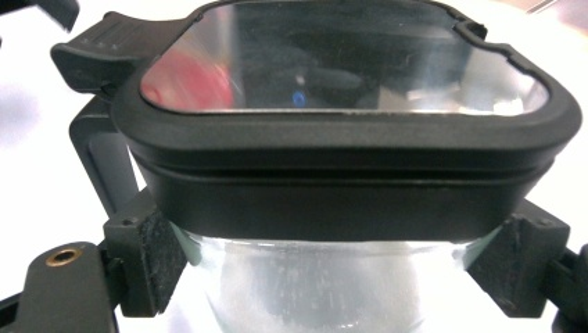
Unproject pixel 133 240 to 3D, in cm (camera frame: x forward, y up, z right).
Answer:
(6.7, -1.7, -3.6)

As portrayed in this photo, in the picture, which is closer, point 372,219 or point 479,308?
point 372,219

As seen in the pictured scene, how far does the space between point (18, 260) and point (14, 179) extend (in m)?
0.065

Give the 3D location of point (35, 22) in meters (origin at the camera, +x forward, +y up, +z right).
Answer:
(0.340, 0.162, -0.293)

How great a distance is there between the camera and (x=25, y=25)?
334 mm

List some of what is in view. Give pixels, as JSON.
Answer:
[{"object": "lid", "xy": [347, 139]}]

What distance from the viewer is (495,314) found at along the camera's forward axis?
0.125 meters

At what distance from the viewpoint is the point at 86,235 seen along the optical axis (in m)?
0.163

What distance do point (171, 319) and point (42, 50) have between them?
12.27 inches

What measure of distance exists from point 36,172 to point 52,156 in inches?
0.56

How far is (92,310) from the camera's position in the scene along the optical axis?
5.1cm

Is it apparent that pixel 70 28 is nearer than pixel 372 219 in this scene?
No

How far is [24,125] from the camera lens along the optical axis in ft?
0.740

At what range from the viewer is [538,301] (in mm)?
72

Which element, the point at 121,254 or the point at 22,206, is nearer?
the point at 121,254

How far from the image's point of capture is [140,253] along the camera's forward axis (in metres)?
0.068

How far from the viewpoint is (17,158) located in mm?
205

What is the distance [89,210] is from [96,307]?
0.486ft
